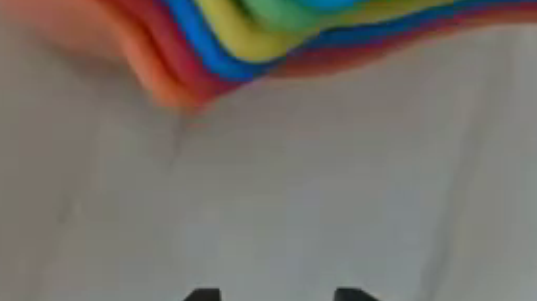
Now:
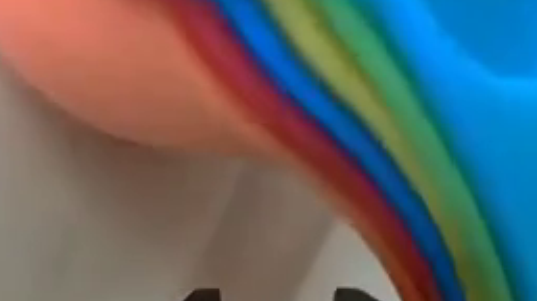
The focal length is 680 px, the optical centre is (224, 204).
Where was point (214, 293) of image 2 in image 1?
on the gripper
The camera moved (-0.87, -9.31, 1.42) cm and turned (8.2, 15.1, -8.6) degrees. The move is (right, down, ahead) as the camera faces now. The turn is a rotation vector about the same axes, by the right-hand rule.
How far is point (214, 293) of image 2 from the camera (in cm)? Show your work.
Same point in image 1: it moves with the camera, so can't triangulate
Depth by eye ≈ 10.4 cm
